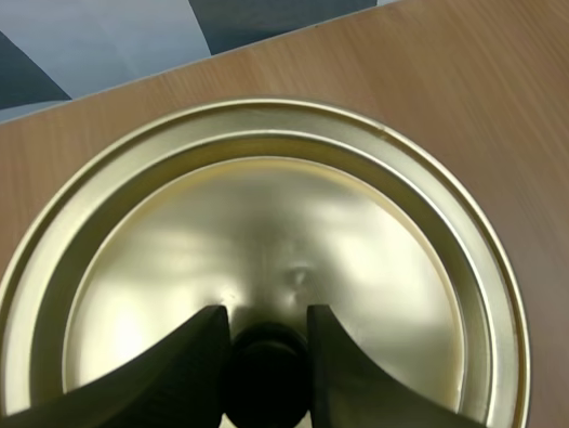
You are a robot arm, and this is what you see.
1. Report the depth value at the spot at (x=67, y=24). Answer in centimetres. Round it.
34 cm from the camera.
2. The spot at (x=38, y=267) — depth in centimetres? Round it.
The camera is 15 cm from the spot at (x=38, y=267).
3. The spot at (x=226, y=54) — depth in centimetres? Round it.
37 cm.
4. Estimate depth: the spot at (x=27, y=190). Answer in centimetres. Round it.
It's about 34 cm away.
